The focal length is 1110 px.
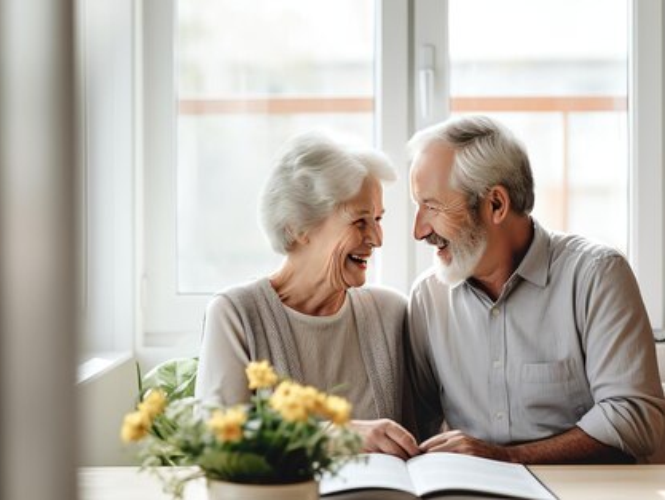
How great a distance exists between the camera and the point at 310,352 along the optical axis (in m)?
2.15

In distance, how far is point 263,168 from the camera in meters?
3.11

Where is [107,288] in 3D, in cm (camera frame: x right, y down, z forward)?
(-60, 10, 300)

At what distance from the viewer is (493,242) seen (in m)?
2.26

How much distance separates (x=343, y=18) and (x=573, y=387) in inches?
53.6

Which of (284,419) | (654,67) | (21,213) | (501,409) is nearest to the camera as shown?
(21,213)

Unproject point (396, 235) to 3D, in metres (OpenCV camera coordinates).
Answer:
(0.17, -0.04, 2.97)

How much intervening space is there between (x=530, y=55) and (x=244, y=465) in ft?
6.92

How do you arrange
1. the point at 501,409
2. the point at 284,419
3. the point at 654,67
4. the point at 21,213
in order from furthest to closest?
1. the point at 654,67
2. the point at 501,409
3. the point at 284,419
4. the point at 21,213

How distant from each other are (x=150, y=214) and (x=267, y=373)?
1849 mm

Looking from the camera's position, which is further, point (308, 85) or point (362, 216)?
point (308, 85)

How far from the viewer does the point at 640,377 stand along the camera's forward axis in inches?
80.7

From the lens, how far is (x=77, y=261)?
24 cm

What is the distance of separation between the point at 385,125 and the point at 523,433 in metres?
1.09

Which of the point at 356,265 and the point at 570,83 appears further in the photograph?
the point at 570,83

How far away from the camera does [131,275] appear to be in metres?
3.01

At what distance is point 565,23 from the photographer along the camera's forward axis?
3053 mm

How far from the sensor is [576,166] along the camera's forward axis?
310 cm

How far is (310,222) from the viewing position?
2195 millimetres

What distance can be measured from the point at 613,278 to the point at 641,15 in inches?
45.2

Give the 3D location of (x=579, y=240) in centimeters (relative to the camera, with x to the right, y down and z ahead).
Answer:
(50, -2, 224)

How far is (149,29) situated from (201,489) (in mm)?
1722

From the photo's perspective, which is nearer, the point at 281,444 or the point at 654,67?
the point at 281,444
